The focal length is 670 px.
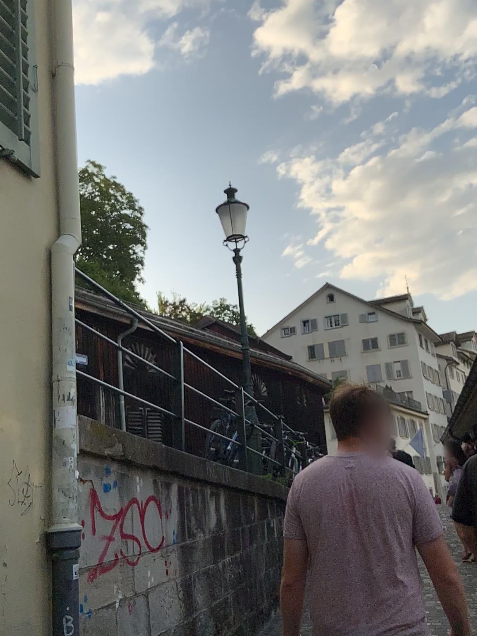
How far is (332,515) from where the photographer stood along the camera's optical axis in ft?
7.26

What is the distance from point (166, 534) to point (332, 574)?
249 centimetres

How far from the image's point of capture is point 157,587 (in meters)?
4.16

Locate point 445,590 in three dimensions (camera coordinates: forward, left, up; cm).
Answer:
(208, -65, -86)

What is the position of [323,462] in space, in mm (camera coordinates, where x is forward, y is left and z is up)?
(2346, -299, -507)

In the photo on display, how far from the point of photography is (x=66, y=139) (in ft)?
12.1

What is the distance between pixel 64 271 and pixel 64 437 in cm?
80

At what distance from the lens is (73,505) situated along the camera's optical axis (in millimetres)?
3074

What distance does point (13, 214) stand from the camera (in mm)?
3060

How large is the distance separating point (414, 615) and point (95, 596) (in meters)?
1.83

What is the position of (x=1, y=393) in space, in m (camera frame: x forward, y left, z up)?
(2.77, 0.98, -0.31)

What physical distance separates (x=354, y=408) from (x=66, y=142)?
7.36 feet

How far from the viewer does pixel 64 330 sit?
319 cm

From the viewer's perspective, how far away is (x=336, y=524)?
220cm

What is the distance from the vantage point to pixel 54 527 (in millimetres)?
2984

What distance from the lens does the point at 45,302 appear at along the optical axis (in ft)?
10.4
